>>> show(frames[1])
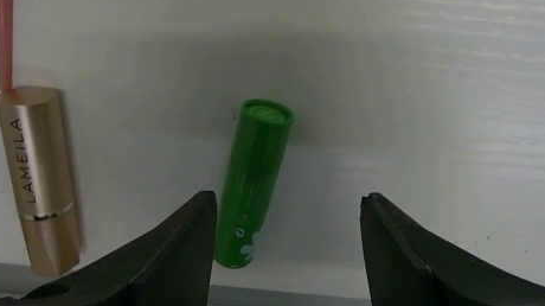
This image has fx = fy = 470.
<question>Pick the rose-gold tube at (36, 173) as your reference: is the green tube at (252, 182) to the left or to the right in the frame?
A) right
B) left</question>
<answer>A)</answer>
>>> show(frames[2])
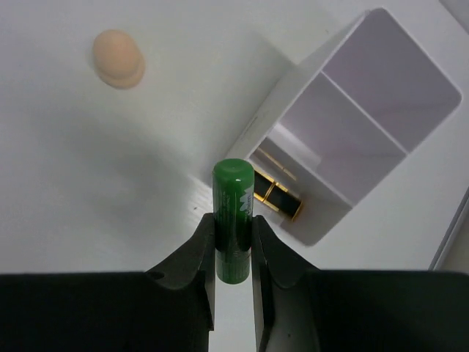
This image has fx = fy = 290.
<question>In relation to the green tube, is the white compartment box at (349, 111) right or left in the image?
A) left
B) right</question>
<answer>B)</answer>
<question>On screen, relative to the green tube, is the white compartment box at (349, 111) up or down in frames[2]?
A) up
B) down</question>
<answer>A)</answer>
